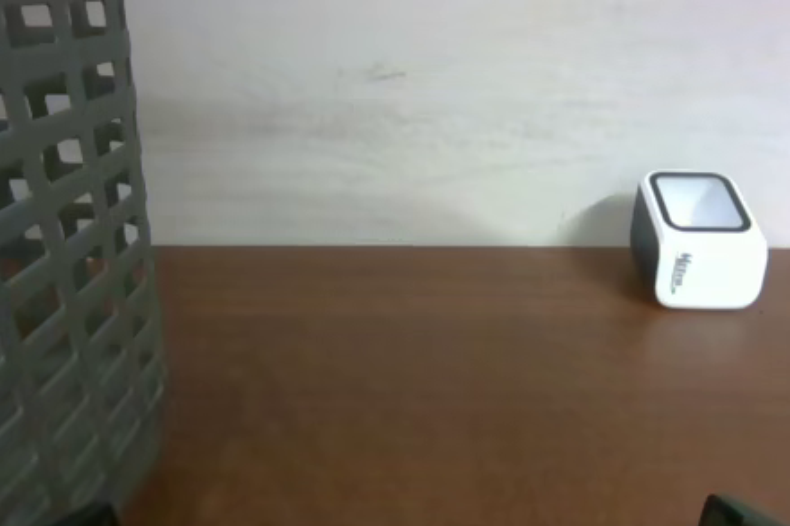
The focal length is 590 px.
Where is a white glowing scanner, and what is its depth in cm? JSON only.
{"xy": [697, 243], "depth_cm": 48.0}
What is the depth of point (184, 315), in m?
0.499
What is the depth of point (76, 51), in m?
0.225
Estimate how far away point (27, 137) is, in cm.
20.1
